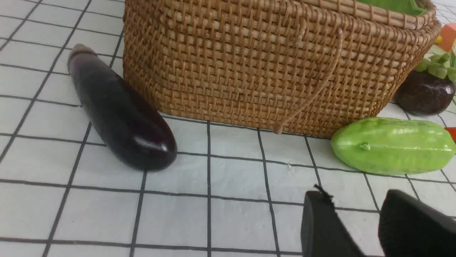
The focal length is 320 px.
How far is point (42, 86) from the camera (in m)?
0.27
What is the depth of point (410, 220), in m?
0.10
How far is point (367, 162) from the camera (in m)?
0.27
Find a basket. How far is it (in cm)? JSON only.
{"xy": [285, 65], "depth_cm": 24.8}
